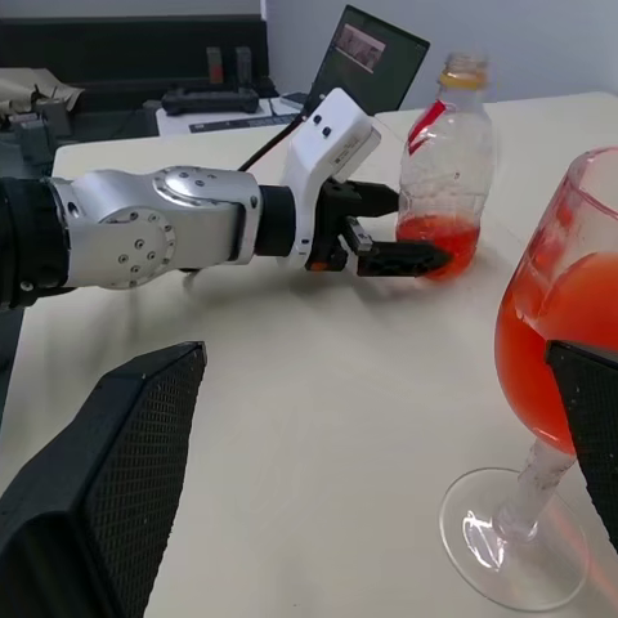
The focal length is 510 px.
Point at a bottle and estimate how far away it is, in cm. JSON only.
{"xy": [448, 166], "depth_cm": 34.8}
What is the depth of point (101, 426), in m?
0.067
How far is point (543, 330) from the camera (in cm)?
16.0
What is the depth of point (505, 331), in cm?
18.0
